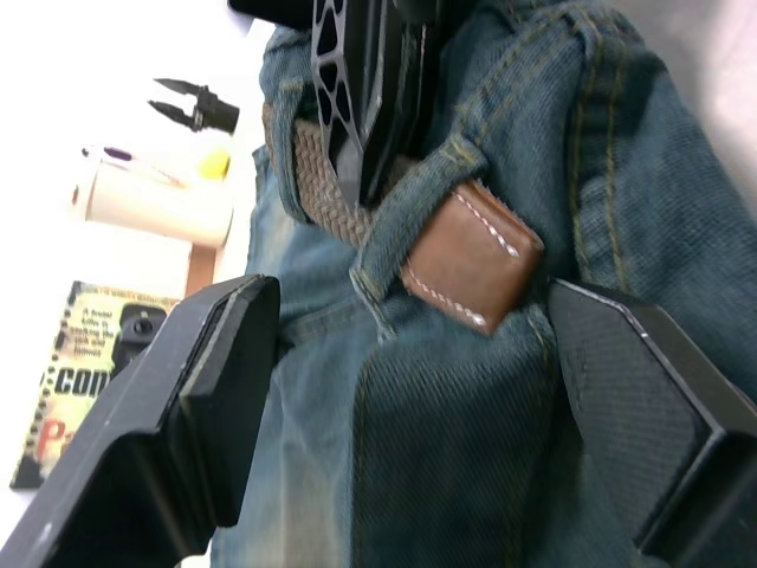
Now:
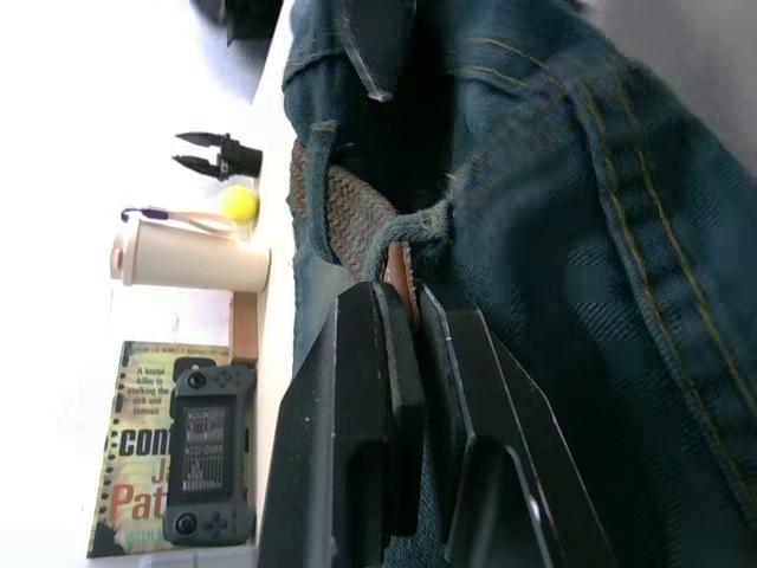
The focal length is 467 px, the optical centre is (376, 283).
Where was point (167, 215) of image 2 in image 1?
[130, 158]
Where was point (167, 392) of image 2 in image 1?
[111, 336]
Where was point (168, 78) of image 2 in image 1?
[151, 19]
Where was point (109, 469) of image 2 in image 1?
[42, 404]
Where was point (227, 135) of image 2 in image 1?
[206, 87]
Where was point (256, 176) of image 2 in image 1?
[230, 132]
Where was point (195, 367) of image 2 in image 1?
[144, 314]
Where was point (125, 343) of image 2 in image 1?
[75, 283]
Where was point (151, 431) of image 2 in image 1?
[91, 372]
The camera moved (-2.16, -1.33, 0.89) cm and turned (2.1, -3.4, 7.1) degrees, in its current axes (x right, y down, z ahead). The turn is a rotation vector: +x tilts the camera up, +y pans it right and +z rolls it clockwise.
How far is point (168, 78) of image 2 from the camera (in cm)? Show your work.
Same point in image 1: (151, 19)
Lens distortion: small
Corrected for the turn = (151, 19) rotated by (-2.1, 3.4, -7.1) degrees = (160, 75)
Parallax in x = 160 - 168 = -8 px, too small to triangulate
Depth by eye ≈ 89.8 cm
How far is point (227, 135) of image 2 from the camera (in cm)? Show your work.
Same point in image 1: (206, 87)
Lens distortion: small
Corrected for the turn = (206, 87) rotated by (-2.1, 3.4, -7.1) degrees = (218, 131)
Parallax in x = 218 - 227 = -9 px, too small to triangulate
Depth by eye ≈ 77.5 cm
